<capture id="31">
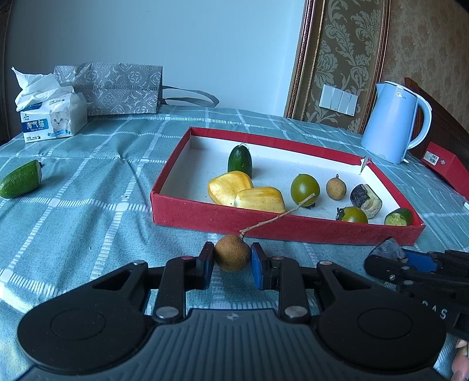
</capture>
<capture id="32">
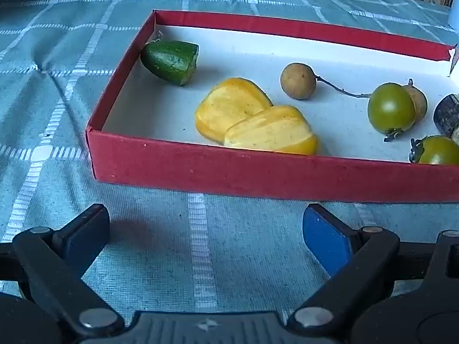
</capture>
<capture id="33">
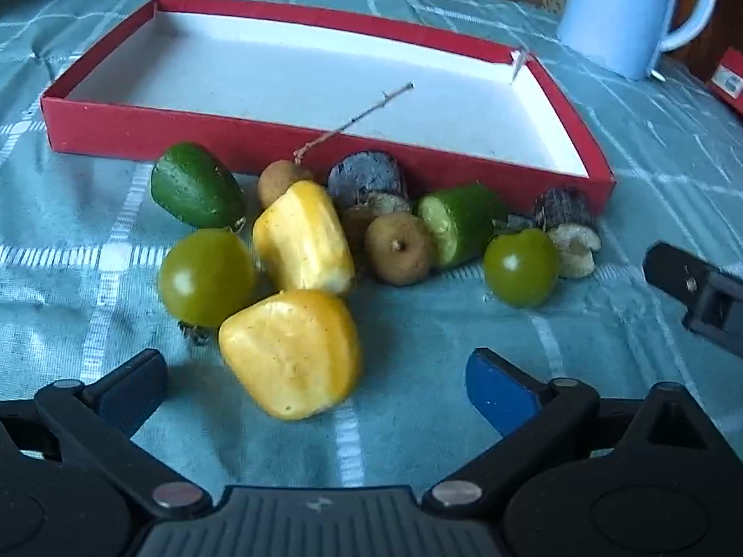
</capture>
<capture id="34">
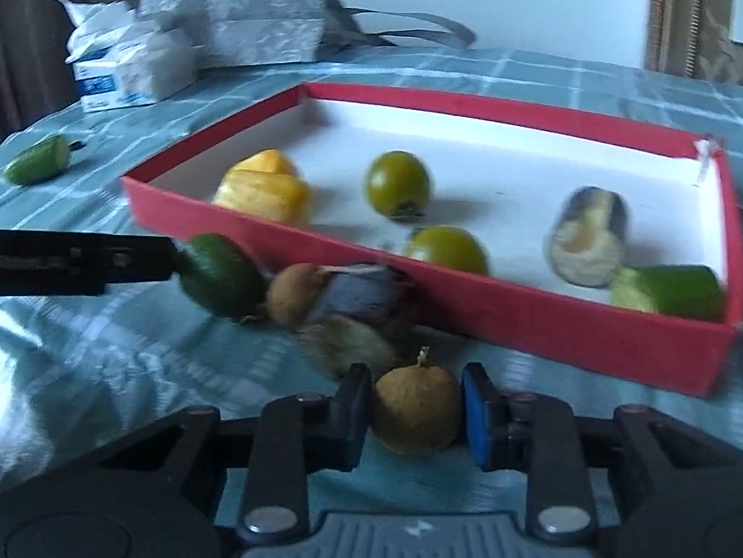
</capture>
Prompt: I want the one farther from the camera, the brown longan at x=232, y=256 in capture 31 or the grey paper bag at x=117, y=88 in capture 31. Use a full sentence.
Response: Of the pair the brown longan at x=232, y=256 in capture 31 and the grey paper bag at x=117, y=88 in capture 31, the one farther out is the grey paper bag.

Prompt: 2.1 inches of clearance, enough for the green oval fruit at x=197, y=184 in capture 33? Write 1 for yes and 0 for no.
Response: 1

